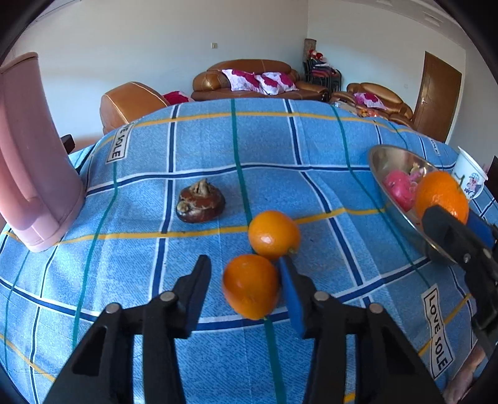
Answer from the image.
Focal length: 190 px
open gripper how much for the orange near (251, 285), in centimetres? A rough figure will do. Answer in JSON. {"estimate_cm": 3}
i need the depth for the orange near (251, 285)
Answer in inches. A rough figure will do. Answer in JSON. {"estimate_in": 4}
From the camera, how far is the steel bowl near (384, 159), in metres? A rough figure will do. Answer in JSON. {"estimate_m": 0.22}
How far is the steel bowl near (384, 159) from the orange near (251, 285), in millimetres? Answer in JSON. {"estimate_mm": 272}
